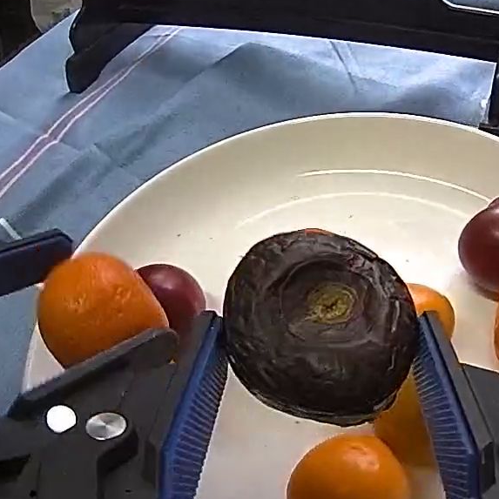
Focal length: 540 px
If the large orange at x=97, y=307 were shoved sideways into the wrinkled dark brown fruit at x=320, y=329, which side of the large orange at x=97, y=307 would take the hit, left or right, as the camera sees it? Right
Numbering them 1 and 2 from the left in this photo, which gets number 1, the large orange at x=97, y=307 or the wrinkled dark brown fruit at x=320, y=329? The large orange
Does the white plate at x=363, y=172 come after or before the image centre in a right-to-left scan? Before
